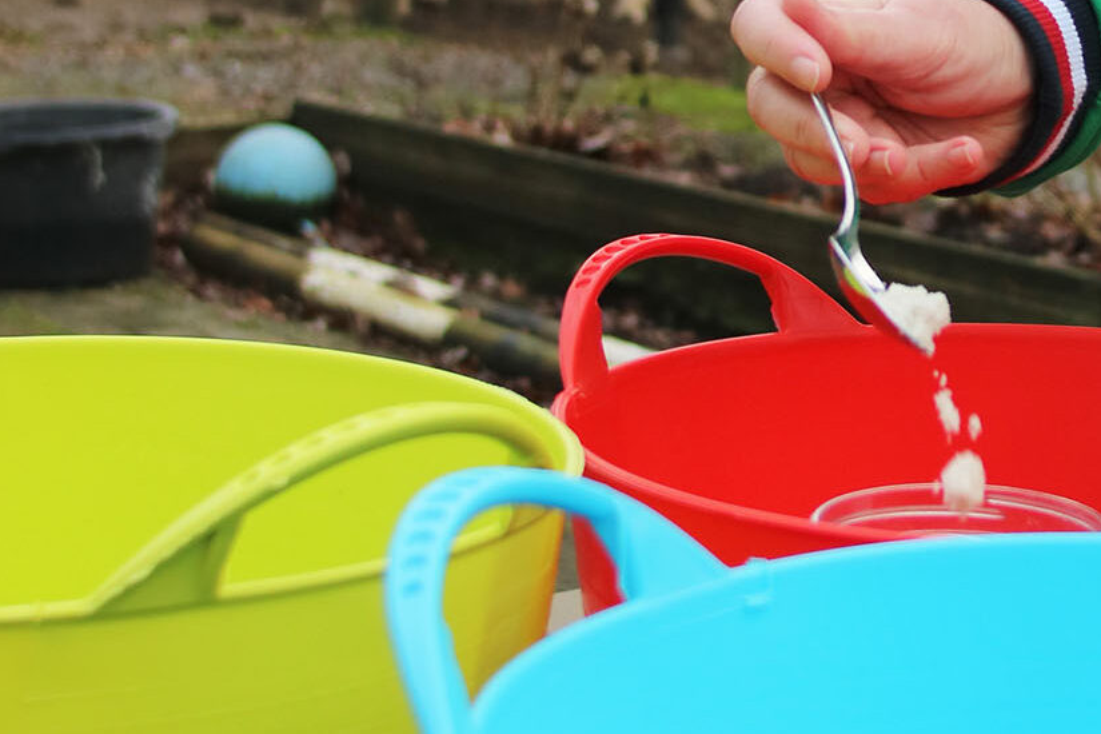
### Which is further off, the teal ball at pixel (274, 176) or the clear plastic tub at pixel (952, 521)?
The teal ball.

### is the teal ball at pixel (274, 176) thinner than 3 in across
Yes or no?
no

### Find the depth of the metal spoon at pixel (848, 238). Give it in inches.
49.0 in or so.

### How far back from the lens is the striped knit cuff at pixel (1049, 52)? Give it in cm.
It's about 126.9 cm away.

